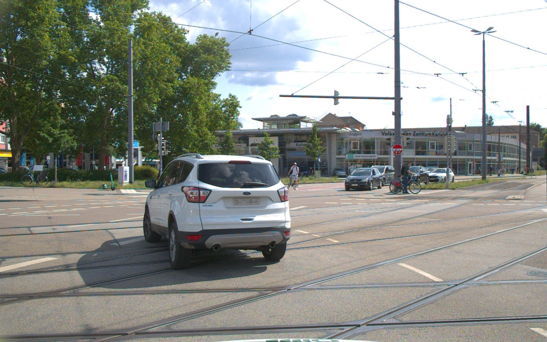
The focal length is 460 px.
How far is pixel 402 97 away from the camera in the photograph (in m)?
27.0

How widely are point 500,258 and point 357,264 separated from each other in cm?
253

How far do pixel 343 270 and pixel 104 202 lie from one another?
16382mm

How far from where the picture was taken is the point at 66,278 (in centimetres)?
638

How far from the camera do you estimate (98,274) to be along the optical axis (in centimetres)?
658

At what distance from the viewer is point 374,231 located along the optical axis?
1081 cm

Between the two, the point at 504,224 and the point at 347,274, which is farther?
the point at 504,224

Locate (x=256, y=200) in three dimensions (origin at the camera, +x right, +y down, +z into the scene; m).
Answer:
(-0.30, 0.43, 6.39)

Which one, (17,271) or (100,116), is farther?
(100,116)

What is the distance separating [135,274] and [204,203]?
5.07 feet

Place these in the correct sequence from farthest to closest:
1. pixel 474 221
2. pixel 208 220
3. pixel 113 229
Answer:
pixel 474 221
pixel 113 229
pixel 208 220

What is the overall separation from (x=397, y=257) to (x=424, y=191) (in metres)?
19.7

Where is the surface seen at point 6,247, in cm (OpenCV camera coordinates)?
(-526, 146, 892)

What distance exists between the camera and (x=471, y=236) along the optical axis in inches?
387

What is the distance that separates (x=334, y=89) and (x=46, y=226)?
2069cm

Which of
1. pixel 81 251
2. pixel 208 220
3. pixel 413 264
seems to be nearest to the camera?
pixel 208 220

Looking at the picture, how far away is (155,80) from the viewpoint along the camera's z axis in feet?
148

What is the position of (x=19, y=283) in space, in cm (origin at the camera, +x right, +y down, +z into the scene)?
(-342, 145, 609)

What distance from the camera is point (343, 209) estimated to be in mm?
16560

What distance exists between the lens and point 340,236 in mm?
10230

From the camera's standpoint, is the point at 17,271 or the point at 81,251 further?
the point at 81,251

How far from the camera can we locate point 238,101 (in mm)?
57456

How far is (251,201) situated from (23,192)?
85.0ft
